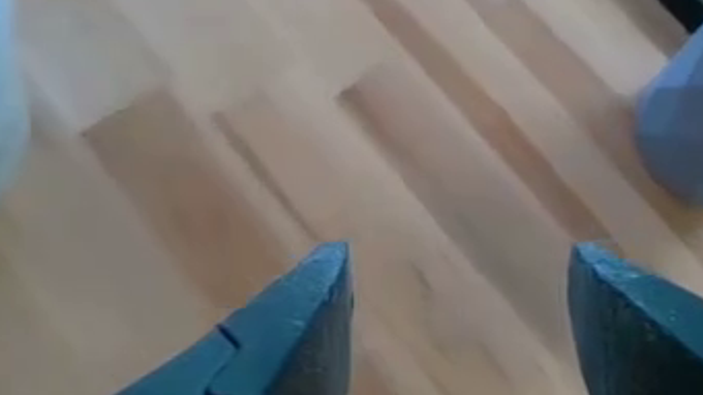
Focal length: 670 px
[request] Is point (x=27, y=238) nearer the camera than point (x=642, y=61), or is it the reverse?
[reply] point (x=27, y=238)
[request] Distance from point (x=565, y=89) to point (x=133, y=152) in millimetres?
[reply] 196
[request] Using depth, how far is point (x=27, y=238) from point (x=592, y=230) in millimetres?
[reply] 225
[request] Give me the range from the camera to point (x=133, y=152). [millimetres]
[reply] 263
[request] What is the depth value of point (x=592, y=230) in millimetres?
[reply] 291
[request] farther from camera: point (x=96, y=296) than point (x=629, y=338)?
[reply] yep
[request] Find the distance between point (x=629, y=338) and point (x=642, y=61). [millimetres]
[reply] 285
